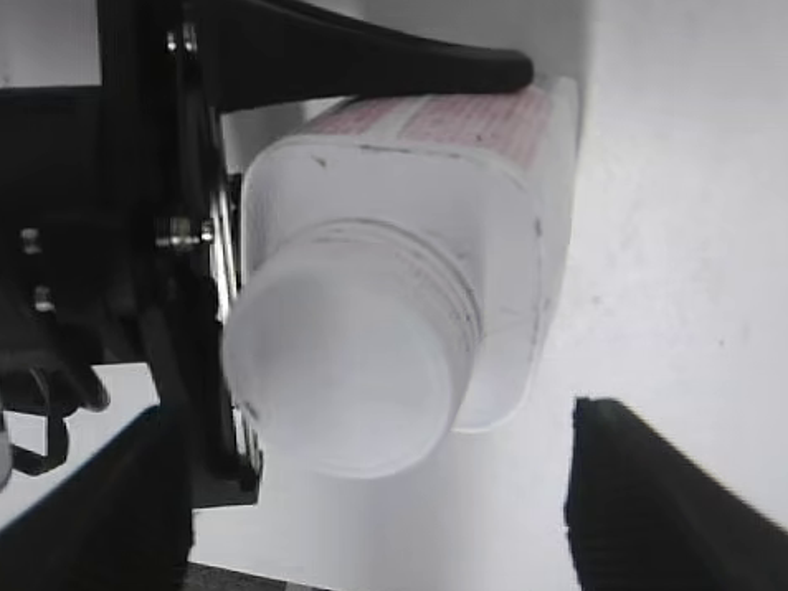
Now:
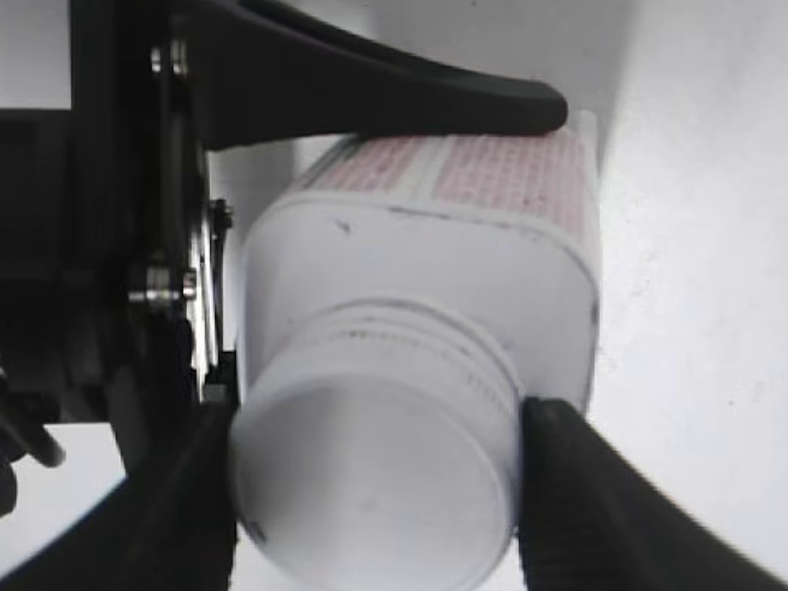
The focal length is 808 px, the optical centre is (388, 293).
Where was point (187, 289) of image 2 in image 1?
[205, 235]
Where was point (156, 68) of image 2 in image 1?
[171, 47]
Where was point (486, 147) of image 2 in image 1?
[457, 102]
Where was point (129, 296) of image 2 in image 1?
[156, 242]
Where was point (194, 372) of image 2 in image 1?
[222, 326]
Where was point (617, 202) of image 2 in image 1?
[598, 160]
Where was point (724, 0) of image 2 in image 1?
out of view
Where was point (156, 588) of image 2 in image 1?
on the gripper
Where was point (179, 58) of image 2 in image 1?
[189, 37]
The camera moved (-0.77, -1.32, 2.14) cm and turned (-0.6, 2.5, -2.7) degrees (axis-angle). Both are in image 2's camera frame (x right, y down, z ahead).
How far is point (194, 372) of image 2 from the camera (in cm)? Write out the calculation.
In image 1: (222, 326)
Lens distortion: small
With the camera's turn undone = (222, 326) rotated by (0.6, -2.5, 2.7) degrees = (184, 309)
Shift in y = 309 − 372 = -63 px
Pixels from centre = 309 − 293 = 16 px
Depth = (focal length × move down − pixels from centre × move ahead) ÷ shift = (808 × (-1.32) − 16 × 2.14) ÷ (-63) = (-1066.56 − 34.24) ÷ (-63) = -1100.8 ÷ (-63) = 17.5 cm
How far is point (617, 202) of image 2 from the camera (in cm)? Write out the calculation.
In image 1: (598, 160)
Lens distortion: small
With the camera's turn undone = (598, 160) rotated by (0.6, -2.5, 2.7) degrees = (567, 162)
Shift in x = 567 − 617 = -50 px
Pixels from centre = 567 − 388 = 179 px
Depth = (focal length × move right − pixels from centre × move ahead) ÷ shift = (808 × (-0.77) − 179 × 2.14) ÷ (-50) = (-622.16 − 383.06) ÷ (-50) = -1005.22 ÷ (-50) = 20.1 cm
